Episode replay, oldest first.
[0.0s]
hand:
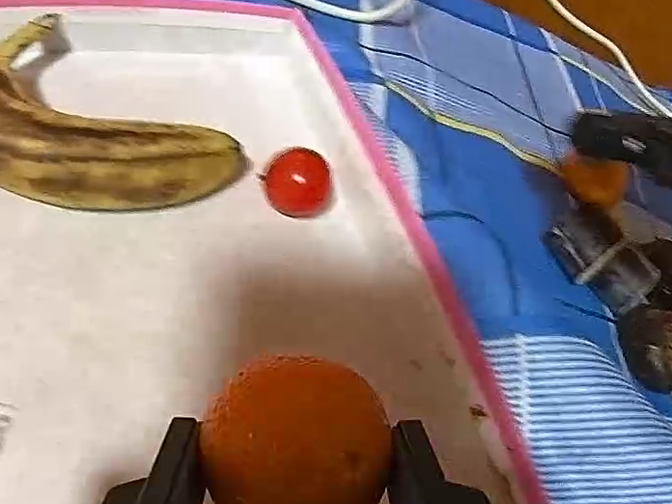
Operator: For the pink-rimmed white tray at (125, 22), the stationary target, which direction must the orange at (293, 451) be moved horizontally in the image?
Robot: left
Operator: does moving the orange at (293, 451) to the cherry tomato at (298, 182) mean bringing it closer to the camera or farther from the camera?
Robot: farther
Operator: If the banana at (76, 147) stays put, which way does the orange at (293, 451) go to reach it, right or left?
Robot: left
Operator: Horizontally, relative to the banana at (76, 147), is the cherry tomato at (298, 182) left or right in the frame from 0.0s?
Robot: right
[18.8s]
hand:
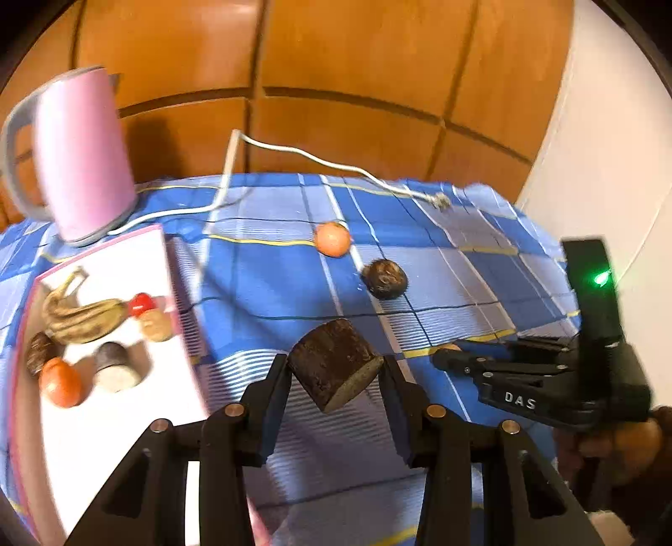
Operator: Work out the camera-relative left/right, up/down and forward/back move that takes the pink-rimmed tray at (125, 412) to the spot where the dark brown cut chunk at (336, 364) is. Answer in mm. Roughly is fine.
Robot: 146 mm right, 54 mm up, 19 mm back
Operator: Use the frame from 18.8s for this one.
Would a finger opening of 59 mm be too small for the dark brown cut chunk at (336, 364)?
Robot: no
